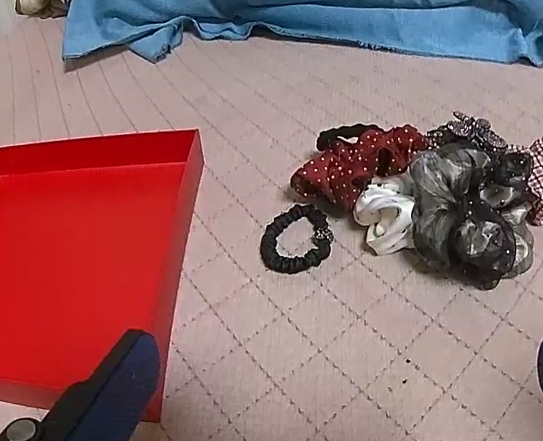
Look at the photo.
Input: Say which is nearer to the lens: the point at (x=23, y=291) or the point at (x=328, y=84). Reply in plain English.
Output: The point at (x=23, y=291) sits closer.
Input: What's the z-distance of the point at (x=509, y=306) from the camera? Reply in plain English.
Output: Roughly 10.0 in from the viewpoint.
Input: what is distance of the point at (x=120, y=424) to the camera
Reply in plain English.
Output: Maybe 3.5 in.
Input: please estimate depth for the point at (x=401, y=319)
Reply in plain English.
Output: Looks like 10.2 in.
Input: Answer this for the image: the point at (x=162, y=357) closer to the camera than the point at (x=128, y=204)? Write 1 for yes and 0 for no.
Output: 1
